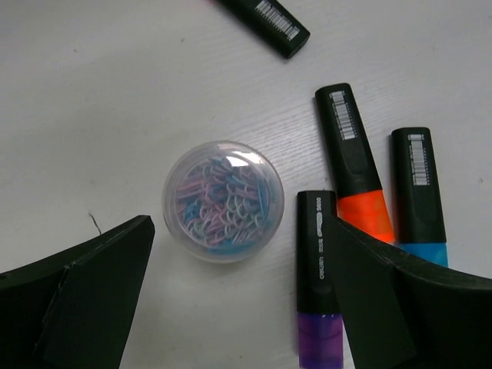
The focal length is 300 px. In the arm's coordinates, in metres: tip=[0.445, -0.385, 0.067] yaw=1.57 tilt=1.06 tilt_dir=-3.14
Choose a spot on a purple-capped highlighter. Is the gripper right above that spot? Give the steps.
Purple-capped highlighter: pixel (317, 285)
Spot straight below the gripper: (236, 221)
Gap right in the image ≈ 0.046 m
Gap up in the image ≈ -0.035 m
Image right, in the arm's axes = (cos(yaw), sin(yaw)) = (cos(1.57), sin(1.57)) = (0.001, 1.000)
Image up, in the arm's axes = (-sin(yaw), cos(yaw)) = (-1.000, 0.001)
Move = gap right × image right + gap up × image up = 0.046 × (0.001, 1.000) + (-0.035) × (-1.000, 0.001) = (0.035, 0.046) m
Goal = tip + move = (0.445, -0.385) + (0.035, 0.046) = (0.480, -0.339) m
Length of the move = √(0.035² + 0.046²) = 0.058 m
Lined up (within 0.02 m)? 0.058 ≥ 0.02, so no
